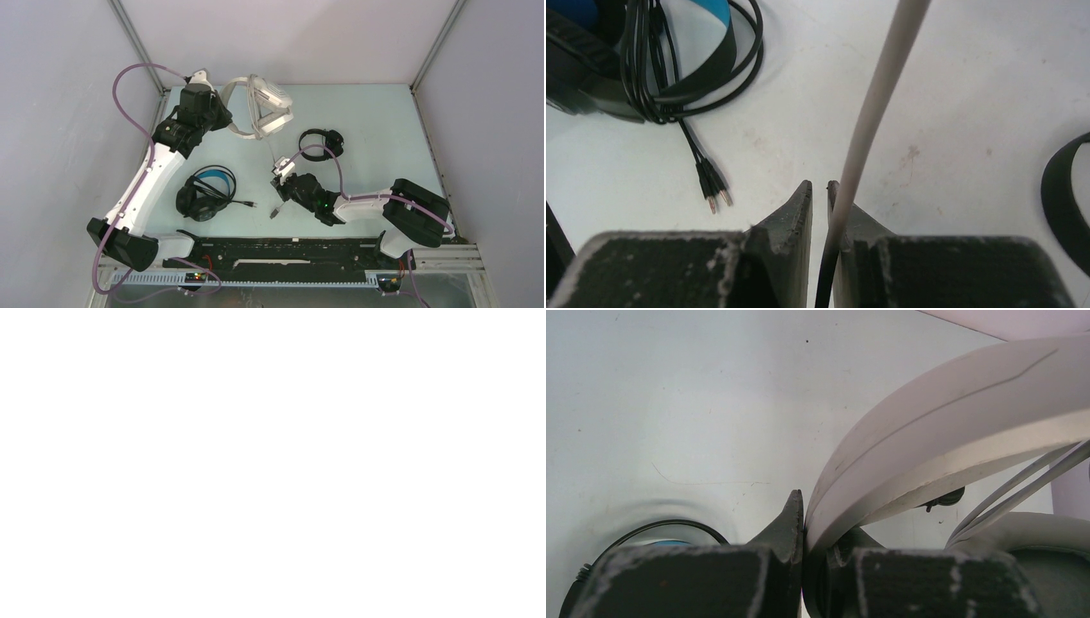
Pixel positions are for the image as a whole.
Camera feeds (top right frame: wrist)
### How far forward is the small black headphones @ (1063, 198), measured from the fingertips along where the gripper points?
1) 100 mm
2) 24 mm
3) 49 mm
2

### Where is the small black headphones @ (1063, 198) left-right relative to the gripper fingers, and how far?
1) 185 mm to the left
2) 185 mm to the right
2

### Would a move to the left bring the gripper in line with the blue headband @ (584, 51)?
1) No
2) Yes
2

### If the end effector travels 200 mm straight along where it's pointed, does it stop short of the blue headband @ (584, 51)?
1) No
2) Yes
1

